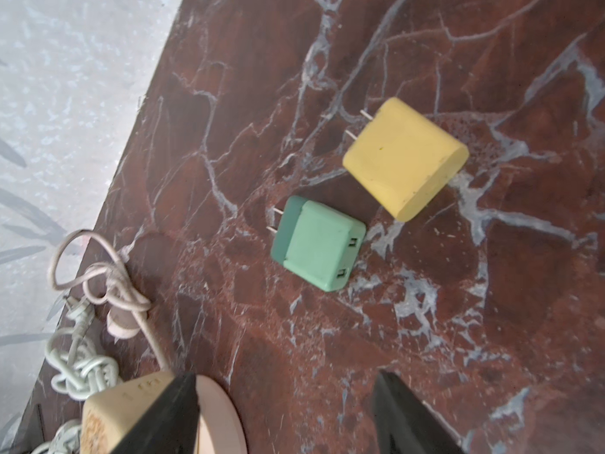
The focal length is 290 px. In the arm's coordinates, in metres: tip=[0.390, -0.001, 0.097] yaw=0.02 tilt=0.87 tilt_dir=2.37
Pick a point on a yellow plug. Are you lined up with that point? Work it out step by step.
Yellow plug: at (404, 156)
Going straight down, the gripper lands at: (388, 329)
Gap right in the image: about 0.021 m
Gap up in the image: about 0.082 m
Image right, in the arm's axes = (cos(yaw), sin(yaw)) = (cos(0.02), sin(0.02)) = (1.000, 0.020)
Image up, in the arm's axes = (-sin(yaw), cos(yaw)) = (-0.020, 1.000)
Move = gap right * image right + gap up * image up = 0.021 * (1.000, 0.020) + 0.082 * (-0.020, 1.000) = (0.019, 0.082) m
New position = tip + move = (0.390, -0.001) + (0.019, 0.082) = (0.409, 0.081) m
Distance to move = sqrt(0.019^2 + 0.082^2) = 0.084 m
Lined up (within 0.02 m)? 0.084 >= 0.02, so no
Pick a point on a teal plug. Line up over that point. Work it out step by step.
Teal plug: at (318, 239)
Going straight down, the gripper lands at: (388, 329)
Gap right in the image: about -0.028 m
Gap up in the image: about 0.047 m
Image right, in the arm's axes = (cos(yaw), sin(yaw)) = (cos(0.02), sin(0.02)) = (1.000, 0.020)
Image up, in the arm's axes = (-sin(yaw), cos(yaw)) = (-0.020, 1.000)
Move = gap right * image right + gap up * image up = -0.028 * (1.000, 0.020) + 0.047 * (-0.020, 1.000) = (-0.029, 0.046) m
New position = tip + move = (0.390, -0.001) + (-0.029, 0.046) = (0.361, 0.045) m
Distance to move = sqrt((-0.029)^2 + 0.046^2) = 0.054 m
Lined up to begin with (within 0.02 m)? 0.054 >= 0.02, so no
